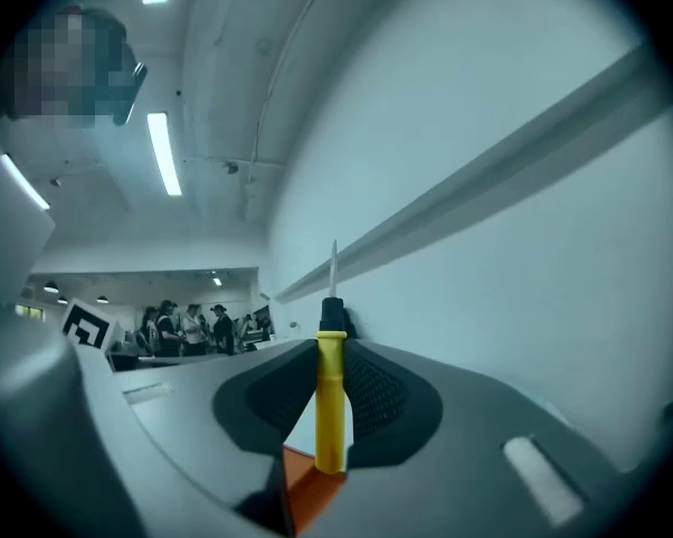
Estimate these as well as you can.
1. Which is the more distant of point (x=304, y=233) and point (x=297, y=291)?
point (x=297, y=291)
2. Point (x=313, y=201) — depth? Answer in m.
1.49
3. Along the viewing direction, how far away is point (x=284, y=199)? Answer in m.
2.25
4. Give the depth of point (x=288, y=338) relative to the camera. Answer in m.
2.74
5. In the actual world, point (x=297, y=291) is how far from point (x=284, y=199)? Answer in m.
1.32
